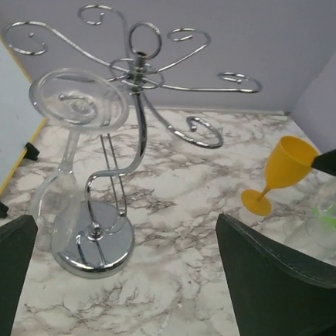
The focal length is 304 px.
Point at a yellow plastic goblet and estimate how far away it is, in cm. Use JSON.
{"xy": [280, 174], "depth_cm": 59.0}
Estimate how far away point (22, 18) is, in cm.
59.8
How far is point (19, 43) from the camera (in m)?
0.64
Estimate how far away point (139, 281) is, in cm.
50.3
